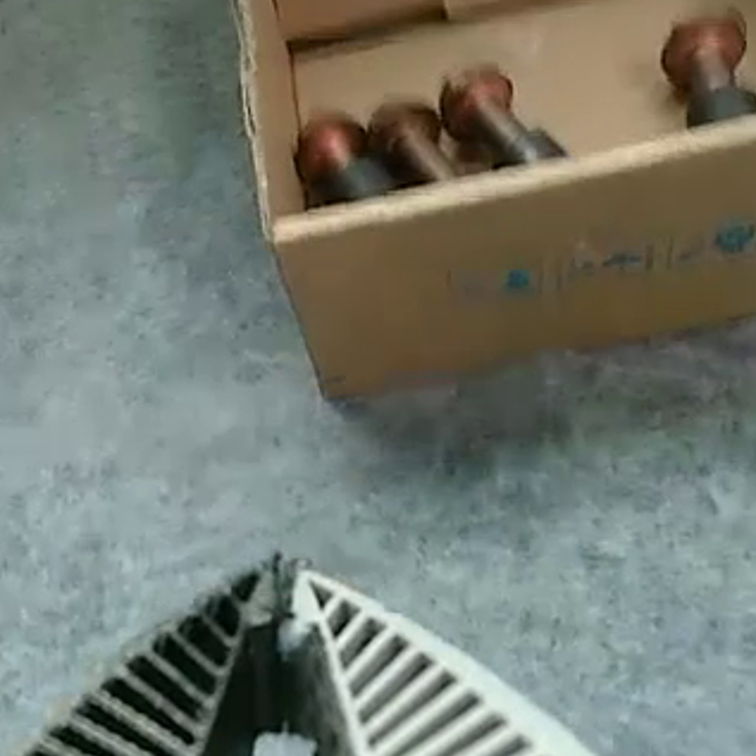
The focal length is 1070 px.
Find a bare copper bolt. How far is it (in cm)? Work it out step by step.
Position in the image: (406, 125)
Edges: (379, 155), (439, 133)
Size in pixels = √((439 - 379)² + (155 - 133)²) = 64 px
Physical size ≈ 1.7 cm
Depth = focal length × physical size / size in pixels = 1070 × 1.7 / 64 = 28.4 cm
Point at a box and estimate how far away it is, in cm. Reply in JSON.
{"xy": [640, 220], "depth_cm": 21.1}
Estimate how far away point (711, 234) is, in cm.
21.6
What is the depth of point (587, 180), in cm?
20.1
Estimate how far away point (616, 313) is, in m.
0.232
